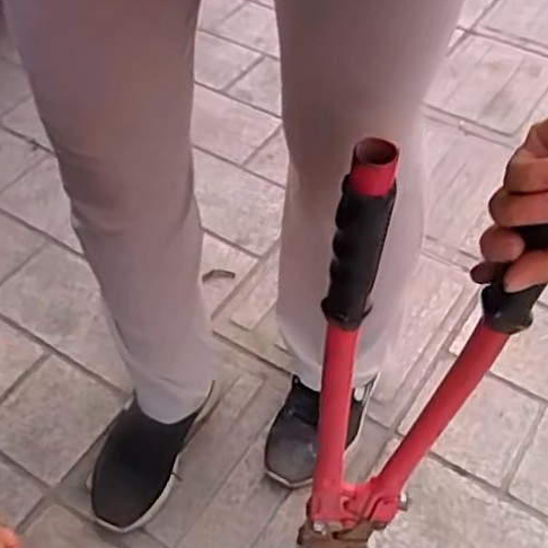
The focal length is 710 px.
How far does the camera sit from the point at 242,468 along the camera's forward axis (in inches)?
34.76

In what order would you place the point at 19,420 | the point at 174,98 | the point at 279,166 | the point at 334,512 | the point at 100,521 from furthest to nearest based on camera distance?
the point at 279,166 → the point at 19,420 → the point at 100,521 → the point at 334,512 → the point at 174,98

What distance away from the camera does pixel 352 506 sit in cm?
67.9

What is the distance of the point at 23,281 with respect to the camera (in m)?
1.079

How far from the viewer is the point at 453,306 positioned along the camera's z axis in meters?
1.066

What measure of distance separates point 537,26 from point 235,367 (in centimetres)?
110.1

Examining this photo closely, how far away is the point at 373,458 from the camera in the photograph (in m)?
0.914

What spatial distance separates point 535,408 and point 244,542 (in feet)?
1.417

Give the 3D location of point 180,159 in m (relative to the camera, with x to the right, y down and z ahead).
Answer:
(-0.085, -0.104, 0.646)

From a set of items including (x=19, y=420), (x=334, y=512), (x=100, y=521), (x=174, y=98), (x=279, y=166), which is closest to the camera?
(x=174, y=98)

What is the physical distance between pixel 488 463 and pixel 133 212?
0.566 m

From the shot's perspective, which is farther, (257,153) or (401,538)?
(257,153)

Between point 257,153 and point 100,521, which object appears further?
point 257,153

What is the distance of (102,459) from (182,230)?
33.2cm

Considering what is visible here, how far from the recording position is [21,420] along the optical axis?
91.5 cm

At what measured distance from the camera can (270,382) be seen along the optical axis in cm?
97.2

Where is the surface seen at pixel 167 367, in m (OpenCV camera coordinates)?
(-0.121, 0.106, 0.793)

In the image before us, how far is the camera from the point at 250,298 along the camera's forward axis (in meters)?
1.061

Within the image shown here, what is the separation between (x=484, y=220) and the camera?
4.054ft

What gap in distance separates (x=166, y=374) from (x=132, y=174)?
0.269 meters

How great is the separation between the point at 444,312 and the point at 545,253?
70.0 centimetres

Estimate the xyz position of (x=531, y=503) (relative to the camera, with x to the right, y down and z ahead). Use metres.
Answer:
(0.318, 0.284, 0.869)

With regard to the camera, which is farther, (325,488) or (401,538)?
(401,538)
